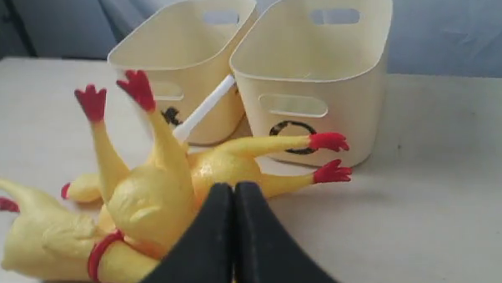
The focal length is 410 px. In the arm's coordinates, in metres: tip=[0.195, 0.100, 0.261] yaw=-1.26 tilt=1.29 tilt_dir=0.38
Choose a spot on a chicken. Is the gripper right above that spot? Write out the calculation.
Chicken: at (54, 243)
Where the gripper would land: below the image
Gap right in the image ~ -0.220 m
Gap up in the image ~ 0.163 m
Image right, in the arm's axes = (cos(yaw), sin(yaw)) = (cos(-1.26), sin(-1.26)) = (0.306, -0.952)
Image up, in the arm's axes = (-sin(yaw), cos(yaw)) = (0.952, 0.306)
Move = gap right * image right + gap up * image up = -0.220 * (0.306, -0.952) + 0.163 * (0.952, 0.306) = (0.088, 0.259) m
Goal = tip + move = (0.195, 0.100) + (0.088, 0.259) = (0.283, 0.359) m
Distance to move = sqrt(0.088**2 + 0.259**2) = 0.274 m
Lined up (within 0.02 m)? 0.274 >= 0.02, so no
